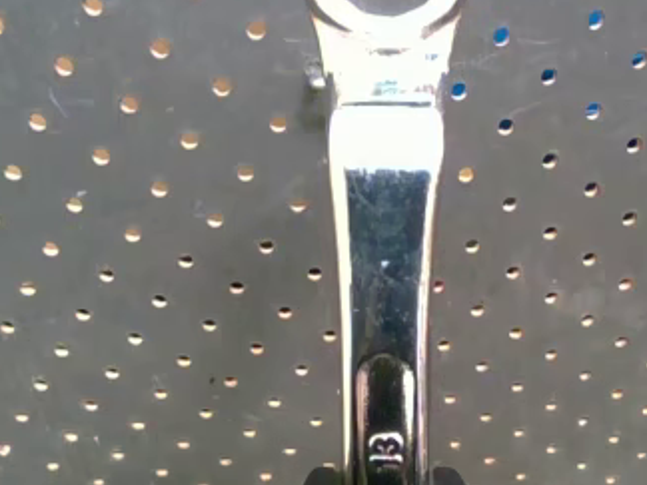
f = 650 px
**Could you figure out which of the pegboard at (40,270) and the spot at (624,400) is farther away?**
The spot at (624,400)

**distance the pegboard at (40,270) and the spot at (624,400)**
8.5 inches

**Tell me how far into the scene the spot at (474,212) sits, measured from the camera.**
7.9 inches

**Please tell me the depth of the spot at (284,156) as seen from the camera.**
7.5 inches

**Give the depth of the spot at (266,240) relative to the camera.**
8.1 inches

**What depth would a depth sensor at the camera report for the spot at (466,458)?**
10.2 inches

